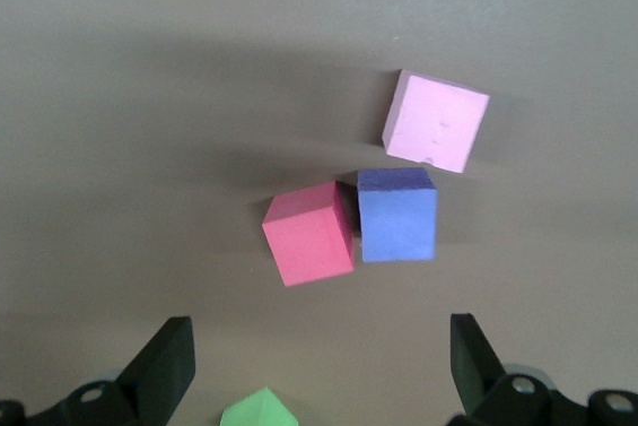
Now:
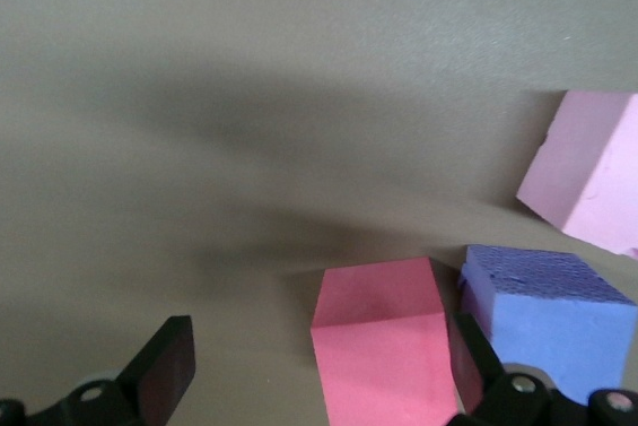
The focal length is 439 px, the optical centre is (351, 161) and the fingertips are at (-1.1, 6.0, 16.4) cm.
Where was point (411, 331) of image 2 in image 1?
[318, 218]
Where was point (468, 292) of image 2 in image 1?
[357, 197]
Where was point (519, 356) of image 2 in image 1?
[378, 225]
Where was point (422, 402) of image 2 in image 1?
[329, 257]
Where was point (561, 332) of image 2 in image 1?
[398, 209]
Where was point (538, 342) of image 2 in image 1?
[387, 216]
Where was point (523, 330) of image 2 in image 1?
[378, 210]
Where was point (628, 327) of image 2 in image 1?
[432, 201]
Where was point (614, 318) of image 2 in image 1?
[424, 197]
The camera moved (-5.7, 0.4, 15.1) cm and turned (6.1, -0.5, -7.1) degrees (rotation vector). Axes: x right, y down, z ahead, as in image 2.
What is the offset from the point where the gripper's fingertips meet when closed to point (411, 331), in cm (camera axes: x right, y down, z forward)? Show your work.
In image 1: (318, 218)
Lens distortion: small
Corrected for the turn = (318, 218) rotated by (-6.1, 0.5, 7.1) degrees = (311, 262)
Disparity in x = 311 - 411 = -100 px
Pixels from centre = 311 - 351 = -40 px
Depth = (focal length * move right - pixels from centre * move ahead) / disparity = (439 * (-5.7) - (-40) * 15.1) / (-100) = (-2502.3 - (-604)) / (-100) = -1898.3 / (-100) = 19.0 cm
Right of the camera = (x - centre x) * depth / focal length = (411 - 351) * 19.0 / 439 = 2.6 cm
Down from the camera = (y - centre y) * depth / focal length = (331 - 161) * 19.0 / 439 = 7.4 cm
Offset = (right, down, depth) - fingertips = (2.6, 7.4, 19.0) - (-1.1, 6.0, 16.4) = (3.7, 1.4, 2.6) cm
If I closed now, would that point be between the fingertips? no
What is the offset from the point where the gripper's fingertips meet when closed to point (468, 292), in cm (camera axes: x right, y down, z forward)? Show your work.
In image 1: (357, 197)
Lens distortion: small
Corrected for the turn = (357, 197) rotated by (-6.1, 0.5, 7.1) degrees = (353, 245)
Disparity in x = 353 - 468 = -115 px
Pixels from centre = 353 - 351 = 2 px
Depth = (focal length * move right - pixels from centre * move ahead) / disparity = (439 * (-5.7) - 2 * 15.1) / (-115) = (-2502.3 - 30.2) / (-115) = -2532.5 / (-115) = 22.0 cm
Right of the camera = (x - centre x) * depth / focal length = (468 - 351) * 22.0 / 439 = 5.9 cm
Down from the camera = (y - centre y) * depth / focal length = (292 - 161) * 22.0 / 439 = 6.6 cm
Offset = (right, down, depth) - fingertips = (5.9, 6.6, 22.0) - (-1.1, 6.0, 16.4) = (7.0, 0.6, 5.6) cm
If I closed now, would that point be between the fingertips? no
